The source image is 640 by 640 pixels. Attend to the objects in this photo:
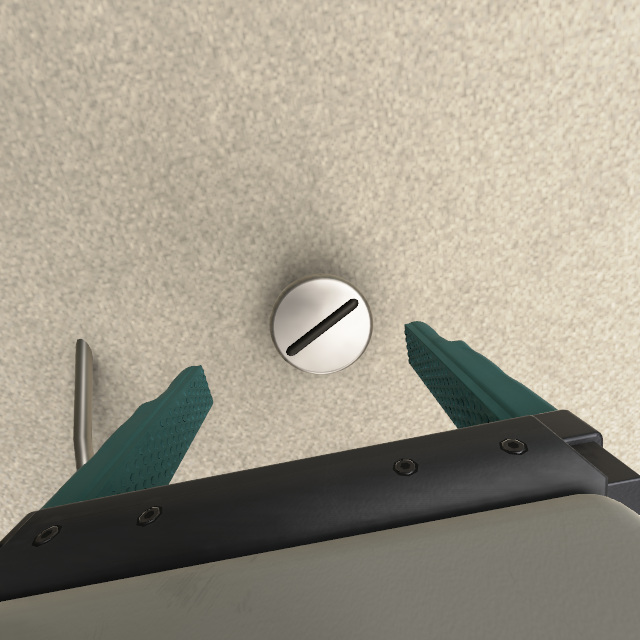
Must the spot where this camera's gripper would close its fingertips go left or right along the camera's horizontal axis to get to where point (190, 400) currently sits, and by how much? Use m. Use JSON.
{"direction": "left", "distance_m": 0.055}

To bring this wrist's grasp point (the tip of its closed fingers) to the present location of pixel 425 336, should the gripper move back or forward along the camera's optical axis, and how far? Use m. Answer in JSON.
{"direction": "back", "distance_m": 0.029}

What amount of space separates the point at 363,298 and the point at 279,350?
0.235ft

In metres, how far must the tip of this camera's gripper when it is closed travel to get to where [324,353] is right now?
0.064

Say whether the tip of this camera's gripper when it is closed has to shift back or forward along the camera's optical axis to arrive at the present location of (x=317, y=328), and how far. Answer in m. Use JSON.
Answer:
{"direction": "forward", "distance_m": 0.056}

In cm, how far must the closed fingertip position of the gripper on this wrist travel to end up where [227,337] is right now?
12.2

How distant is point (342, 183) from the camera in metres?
0.254

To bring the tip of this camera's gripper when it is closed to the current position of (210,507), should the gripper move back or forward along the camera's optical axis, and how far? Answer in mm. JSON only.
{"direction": "back", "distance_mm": 120}

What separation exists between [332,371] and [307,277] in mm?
73

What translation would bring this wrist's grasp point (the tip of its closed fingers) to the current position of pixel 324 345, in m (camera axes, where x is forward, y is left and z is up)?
(0.061, -0.011, 0.006)

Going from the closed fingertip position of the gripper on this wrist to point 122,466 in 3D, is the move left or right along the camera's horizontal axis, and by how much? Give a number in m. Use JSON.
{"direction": "left", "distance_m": 0.054}

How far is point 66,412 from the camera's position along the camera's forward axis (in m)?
0.296

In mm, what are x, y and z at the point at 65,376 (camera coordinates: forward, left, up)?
(287, 218, -48)

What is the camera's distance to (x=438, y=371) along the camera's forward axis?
0.133 m

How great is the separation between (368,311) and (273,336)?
7.1cm

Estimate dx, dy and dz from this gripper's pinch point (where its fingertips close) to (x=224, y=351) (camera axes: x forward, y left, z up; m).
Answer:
(0.102, 0.074, -0.003)

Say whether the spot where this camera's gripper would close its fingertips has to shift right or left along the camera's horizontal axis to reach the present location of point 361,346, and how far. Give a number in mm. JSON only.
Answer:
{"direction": "right", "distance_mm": 38}

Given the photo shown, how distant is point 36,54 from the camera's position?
226 millimetres

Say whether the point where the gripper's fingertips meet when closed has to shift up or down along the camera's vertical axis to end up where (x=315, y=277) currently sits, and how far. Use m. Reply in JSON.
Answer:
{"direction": "up", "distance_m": 0.054}

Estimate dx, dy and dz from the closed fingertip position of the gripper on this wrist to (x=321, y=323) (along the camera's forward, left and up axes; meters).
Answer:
(0.056, -0.008, 0.022)
